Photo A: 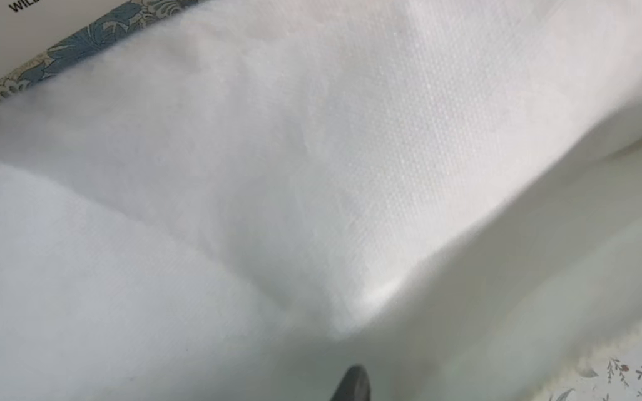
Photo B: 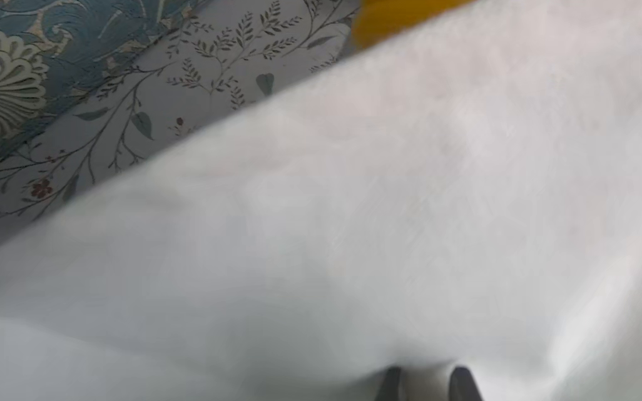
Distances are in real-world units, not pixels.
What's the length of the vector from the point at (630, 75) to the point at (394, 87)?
It's about 3.5 cm.
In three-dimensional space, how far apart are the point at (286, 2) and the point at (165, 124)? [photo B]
~19.3 cm
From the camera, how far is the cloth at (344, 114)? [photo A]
The depth is 10.2 cm.
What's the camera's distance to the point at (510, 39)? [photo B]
Roughly 4.7 cm from the viewpoint.
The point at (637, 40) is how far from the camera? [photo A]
It's about 9.1 cm away.
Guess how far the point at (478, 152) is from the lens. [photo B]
Depth: 6.0 cm.
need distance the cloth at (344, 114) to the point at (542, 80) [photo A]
Close to 5.2 cm.
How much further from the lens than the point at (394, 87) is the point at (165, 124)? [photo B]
Estimated 40.3 cm.
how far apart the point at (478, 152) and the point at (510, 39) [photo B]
The distance is about 1.8 cm.
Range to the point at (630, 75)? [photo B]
I'd say 5.1 cm.
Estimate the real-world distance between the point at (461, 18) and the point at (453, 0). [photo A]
It's about 0.5 cm.
